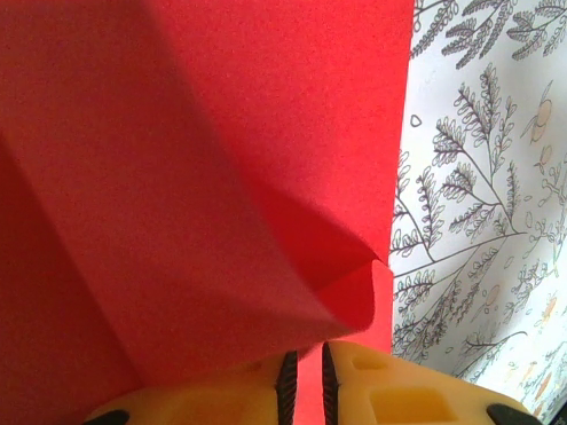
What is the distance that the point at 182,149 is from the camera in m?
0.059

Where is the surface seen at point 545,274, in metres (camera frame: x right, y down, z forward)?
(0.122, 0.029, 0.204)

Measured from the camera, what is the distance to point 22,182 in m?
0.049

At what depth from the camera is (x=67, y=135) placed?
5.0 cm

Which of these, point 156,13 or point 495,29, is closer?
point 156,13

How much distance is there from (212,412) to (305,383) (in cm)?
4.0

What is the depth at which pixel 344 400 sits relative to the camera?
65 mm

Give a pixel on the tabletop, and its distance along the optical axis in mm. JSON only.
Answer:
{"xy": [524, 150], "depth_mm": 135}

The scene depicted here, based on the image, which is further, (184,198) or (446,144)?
(446,144)

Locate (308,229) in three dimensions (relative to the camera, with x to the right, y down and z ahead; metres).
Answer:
(0.005, 0.003, 0.082)

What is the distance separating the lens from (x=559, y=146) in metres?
0.155

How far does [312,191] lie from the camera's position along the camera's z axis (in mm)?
79

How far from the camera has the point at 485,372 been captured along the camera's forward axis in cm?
19.7

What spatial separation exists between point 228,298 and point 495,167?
93 mm

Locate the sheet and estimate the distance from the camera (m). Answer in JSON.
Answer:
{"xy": [157, 150], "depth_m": 0.057}

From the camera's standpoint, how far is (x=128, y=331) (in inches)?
2.54

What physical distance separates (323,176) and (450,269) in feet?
0.239

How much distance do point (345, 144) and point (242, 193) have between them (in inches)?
0.90
